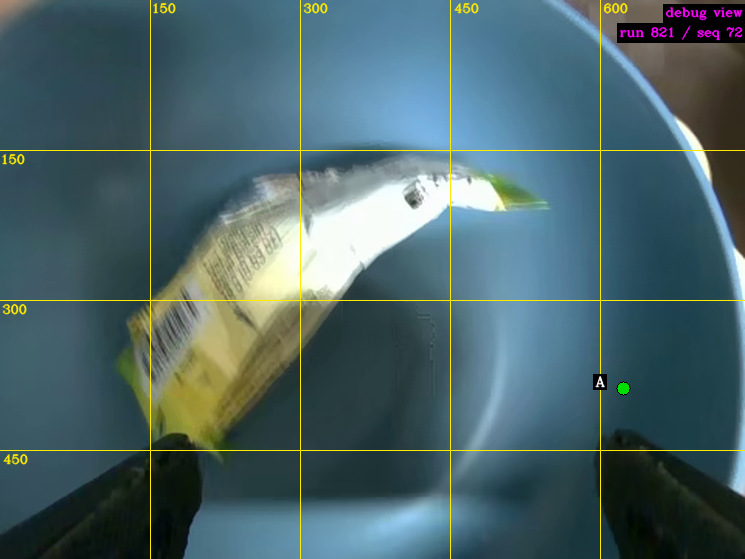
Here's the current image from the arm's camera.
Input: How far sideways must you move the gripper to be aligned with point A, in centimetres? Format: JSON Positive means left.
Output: {"left_cm": -5.8}
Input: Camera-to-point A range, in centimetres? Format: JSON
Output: {"estimate_cm": 12.6}
